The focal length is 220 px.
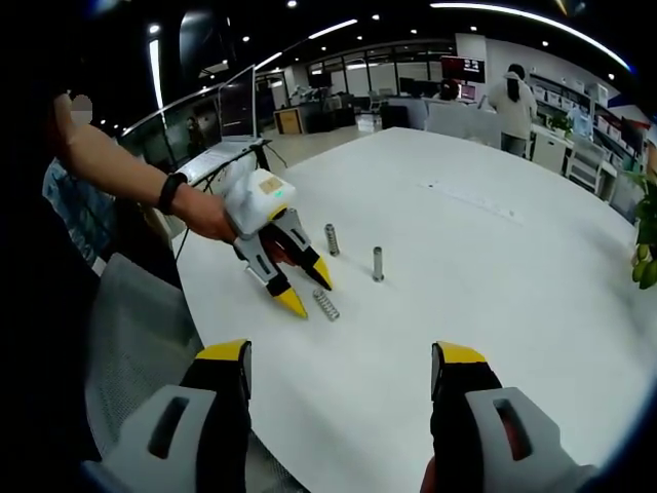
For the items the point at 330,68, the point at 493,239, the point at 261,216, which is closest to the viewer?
the point at 261,216

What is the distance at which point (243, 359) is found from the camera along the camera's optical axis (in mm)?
83

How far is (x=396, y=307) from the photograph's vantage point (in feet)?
0.888

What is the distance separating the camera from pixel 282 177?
26.44 inches

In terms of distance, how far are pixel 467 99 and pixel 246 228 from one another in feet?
11.189

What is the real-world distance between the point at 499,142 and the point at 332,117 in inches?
173.16

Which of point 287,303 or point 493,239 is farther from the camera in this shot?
point 493,239

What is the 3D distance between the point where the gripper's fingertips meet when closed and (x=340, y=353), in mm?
126

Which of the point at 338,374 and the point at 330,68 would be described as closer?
the point at 338,374

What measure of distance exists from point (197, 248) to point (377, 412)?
0.501 m

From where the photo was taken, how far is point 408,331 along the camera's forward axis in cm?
24.3

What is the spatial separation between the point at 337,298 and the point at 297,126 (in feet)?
16.983

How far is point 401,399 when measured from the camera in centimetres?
18.4

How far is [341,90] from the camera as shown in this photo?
4867 mm

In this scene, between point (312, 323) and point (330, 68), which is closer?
point (312, 323)

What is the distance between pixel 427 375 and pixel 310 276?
0.219m

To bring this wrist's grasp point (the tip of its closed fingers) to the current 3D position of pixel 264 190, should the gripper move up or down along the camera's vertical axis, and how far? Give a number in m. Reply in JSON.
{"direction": "up", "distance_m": 0.122}

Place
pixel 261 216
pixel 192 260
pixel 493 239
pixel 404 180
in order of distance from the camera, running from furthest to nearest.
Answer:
pixel 404 180 → pixel 192 260 → pixel 493 239 → pixel 261 216

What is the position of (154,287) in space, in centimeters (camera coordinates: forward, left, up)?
(29.0, 33.2, -6.6)

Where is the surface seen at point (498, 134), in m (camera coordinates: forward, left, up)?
(0.844, -0.918, 0.664)

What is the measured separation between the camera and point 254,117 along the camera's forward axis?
19.29 inches

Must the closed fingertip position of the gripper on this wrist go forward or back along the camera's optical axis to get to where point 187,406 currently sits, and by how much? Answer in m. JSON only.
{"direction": "back", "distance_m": 0.081}

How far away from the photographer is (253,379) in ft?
0.724

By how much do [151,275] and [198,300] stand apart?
0.117 metres

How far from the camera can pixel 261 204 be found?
0.201 m

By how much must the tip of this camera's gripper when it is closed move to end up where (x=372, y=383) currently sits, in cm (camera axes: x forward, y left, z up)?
(7.8, -3.5, -8.3)

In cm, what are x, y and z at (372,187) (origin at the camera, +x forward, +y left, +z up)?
(52.3, -8.9, 15.9)
